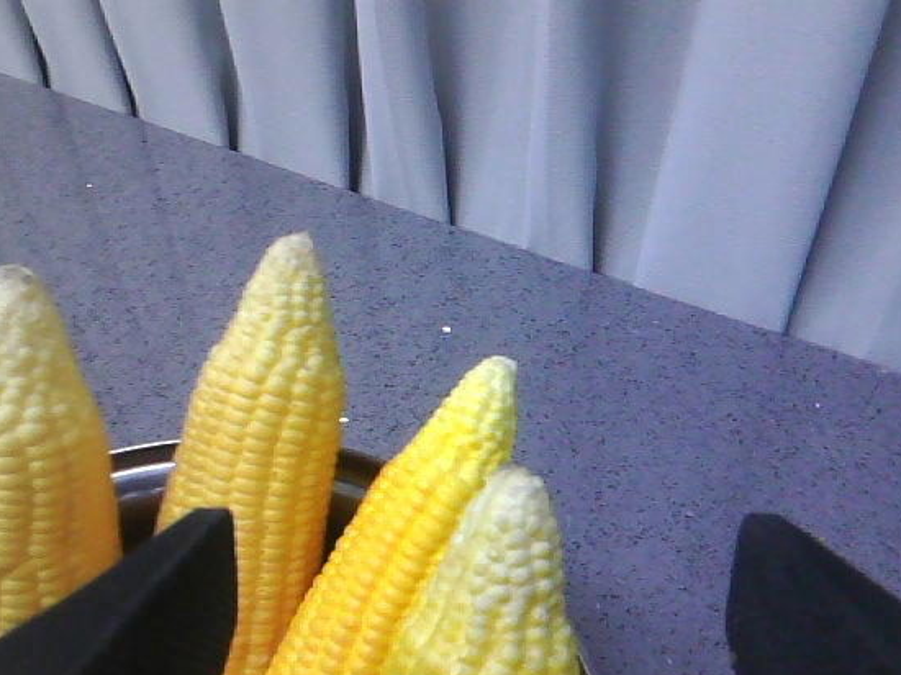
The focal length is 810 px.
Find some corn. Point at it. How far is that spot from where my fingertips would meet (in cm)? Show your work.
Where the fingertips would meet: pixel (491, 570), depth ≈ 12.0 cm
Corn: pixel (256, 454), depth ≈ 20.9 cm
Forward = object depth - fingertip depth = 20.9 - 12.0 = 8.9 cm
Right of the fingertips ≈ -6.0 cm
Down from the fingertips ≈ -0.8 cm
Total distance = sqrt(forward^2 + right^2 + down^2) = sqrt(8.9^2 + (-6.0)^2 + (-0.8)^2) = 10.8 cm
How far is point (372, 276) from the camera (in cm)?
55.9
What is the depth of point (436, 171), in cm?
58.3
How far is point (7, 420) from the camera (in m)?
0.19
